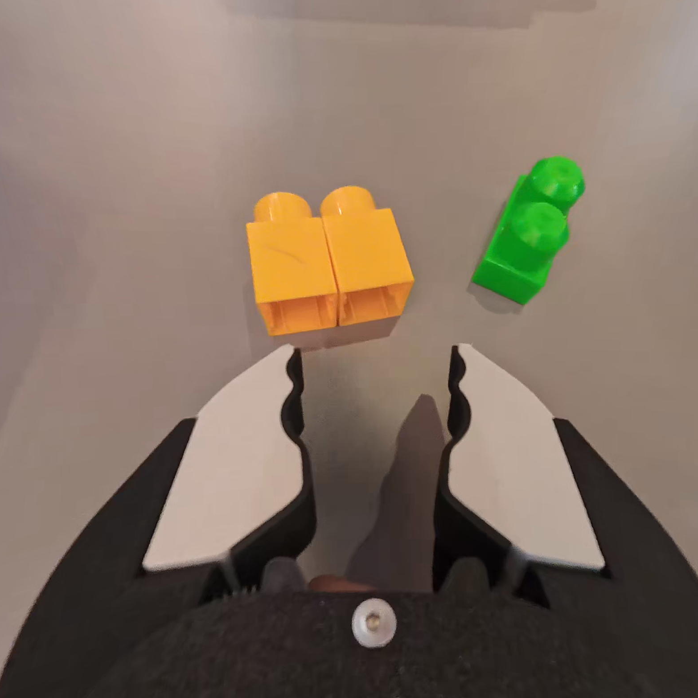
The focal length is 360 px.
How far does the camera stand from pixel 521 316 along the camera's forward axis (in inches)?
7.14

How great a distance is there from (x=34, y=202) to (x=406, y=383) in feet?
0.653

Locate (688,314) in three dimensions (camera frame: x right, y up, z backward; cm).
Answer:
(19.0, 1.9, -18.6)

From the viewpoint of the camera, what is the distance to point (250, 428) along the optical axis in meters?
0.089

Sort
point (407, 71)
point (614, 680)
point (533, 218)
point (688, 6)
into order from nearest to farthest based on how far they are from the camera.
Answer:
1. point (614, 680)
2. point (533, 218)
3. point (407, 71)
4. point (688, 6)

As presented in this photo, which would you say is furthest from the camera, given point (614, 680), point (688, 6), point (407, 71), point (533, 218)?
point (688, 6)

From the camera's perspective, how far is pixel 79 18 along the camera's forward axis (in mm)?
244

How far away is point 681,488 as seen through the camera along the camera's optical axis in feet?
0.491

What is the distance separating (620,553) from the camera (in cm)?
5.5

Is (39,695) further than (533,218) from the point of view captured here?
No

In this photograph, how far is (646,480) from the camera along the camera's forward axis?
0.150m

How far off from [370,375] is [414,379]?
0.021 metres

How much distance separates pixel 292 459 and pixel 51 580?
0.139 ft

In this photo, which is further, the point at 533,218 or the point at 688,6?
the point at 688,6

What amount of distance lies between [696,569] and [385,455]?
0.145 m

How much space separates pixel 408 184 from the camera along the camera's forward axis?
0.691 ft

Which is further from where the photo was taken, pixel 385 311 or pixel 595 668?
pixel 385 311

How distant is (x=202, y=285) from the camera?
180 millimetres

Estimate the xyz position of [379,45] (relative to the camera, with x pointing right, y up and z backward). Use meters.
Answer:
(0.023, 0.202, -0.255)

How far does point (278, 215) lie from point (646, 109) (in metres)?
0.278

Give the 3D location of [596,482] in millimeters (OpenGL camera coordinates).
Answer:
(51, -28, -68)

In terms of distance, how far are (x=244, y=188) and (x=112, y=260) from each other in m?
0.074

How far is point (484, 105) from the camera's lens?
0.786 feet
